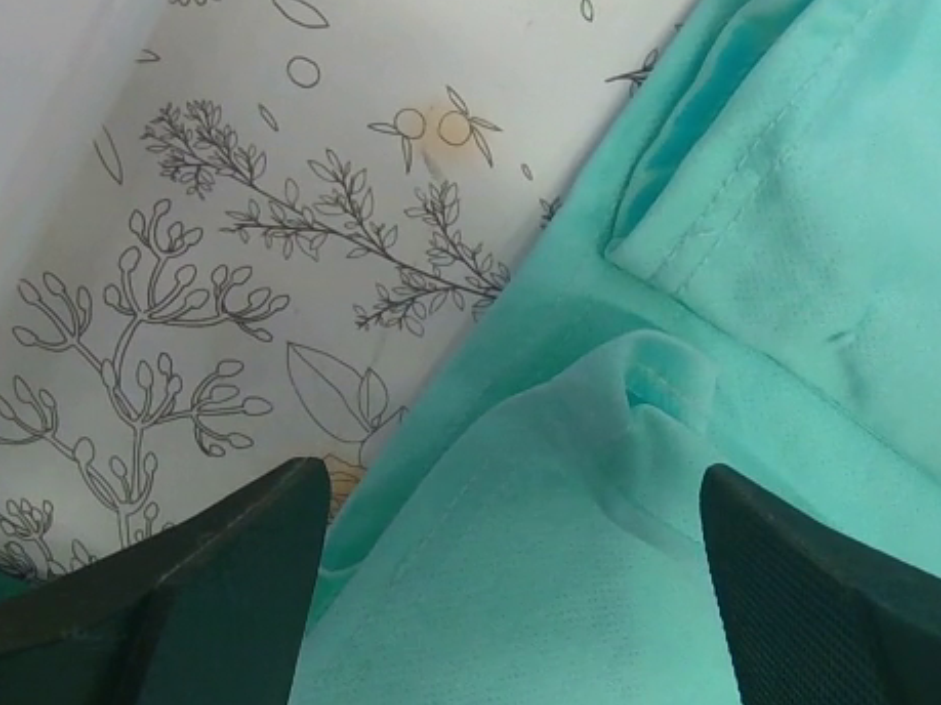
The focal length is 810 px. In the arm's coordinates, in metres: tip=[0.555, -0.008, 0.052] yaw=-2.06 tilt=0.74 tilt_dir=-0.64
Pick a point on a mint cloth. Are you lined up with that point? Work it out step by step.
Mint cloth: at (862, 269)
Where the gripper would land if lowered vertically: (495, 456)
Gap right in the image ~ 0.080 m
Gap up in the image ~ 0.039 m
Image right, in the arm's axes = (cos(yaw), sin(yaw)) = (cos(-2.06), sin(-2.06)) = (-0.470, -0.883)
Image up, in the arm's axes = (-sin(yaw), cos(yaw)) = (0.883, -0.470)
Move = gap right * image right + gap up * image up = 0.080 * (-0.470, -0.883) + 0.039 * (0.883, -0.470) = (-0.003, -0.089) m
Goal = tip + move = (0.555, -0.008) + (-0.003, -0.089) = (0.552, -0.097) m
Distance to move = sqrt((-0.003)**2 + (-0.089)**2) = 0.089 m
Lined up (within 0.02 m)? 0.089 >= 0.02, so no
